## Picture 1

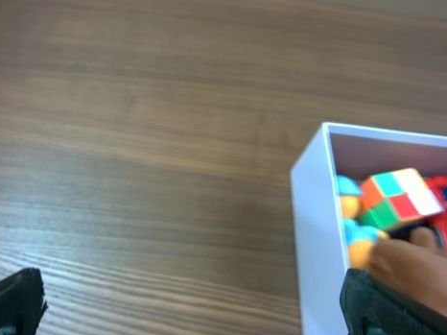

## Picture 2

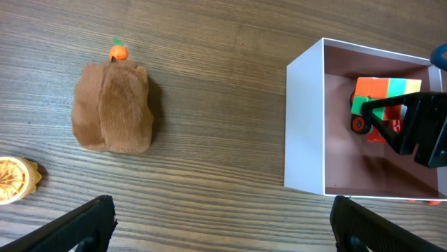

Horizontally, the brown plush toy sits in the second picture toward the left.
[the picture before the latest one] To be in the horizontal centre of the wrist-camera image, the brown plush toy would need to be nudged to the left.
